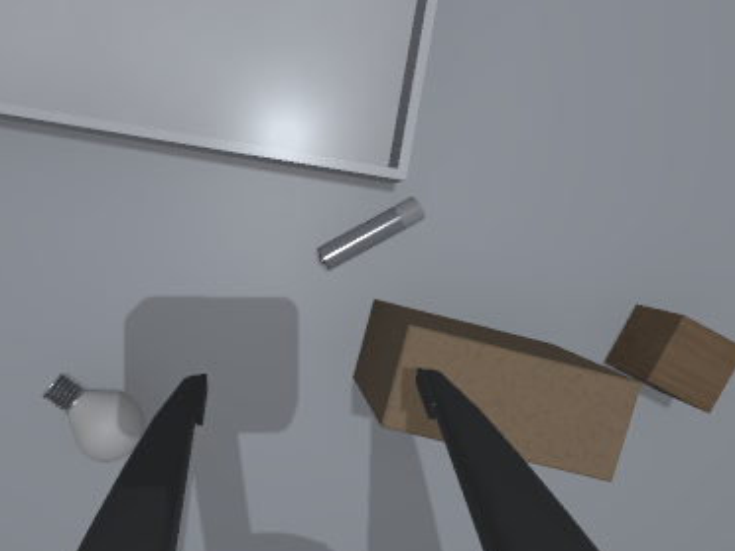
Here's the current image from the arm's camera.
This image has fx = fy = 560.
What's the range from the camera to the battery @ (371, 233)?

22.5 centimeters

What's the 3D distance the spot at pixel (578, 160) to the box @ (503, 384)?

11.1 centimeters

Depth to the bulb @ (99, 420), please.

19.8 centimeters

